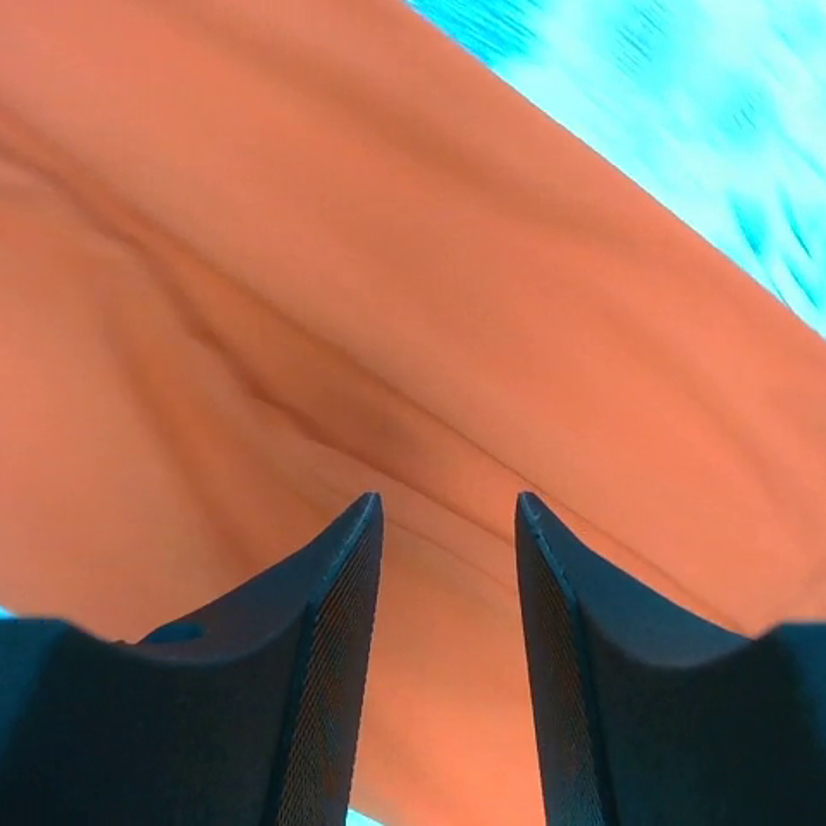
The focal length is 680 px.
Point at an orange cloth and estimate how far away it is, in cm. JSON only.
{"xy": [252, 262], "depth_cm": 20.3}
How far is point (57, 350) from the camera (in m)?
0.196
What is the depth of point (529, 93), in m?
0.216
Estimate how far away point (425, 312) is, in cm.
21.5
